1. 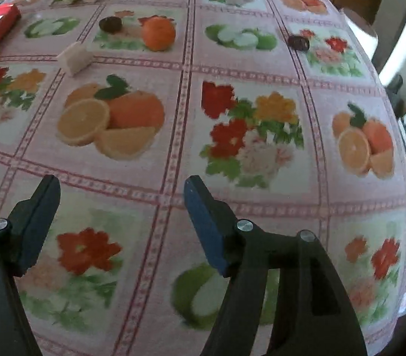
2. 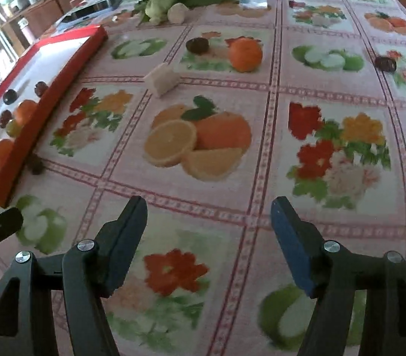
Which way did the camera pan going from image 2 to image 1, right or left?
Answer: right
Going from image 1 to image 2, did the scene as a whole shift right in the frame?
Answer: yes
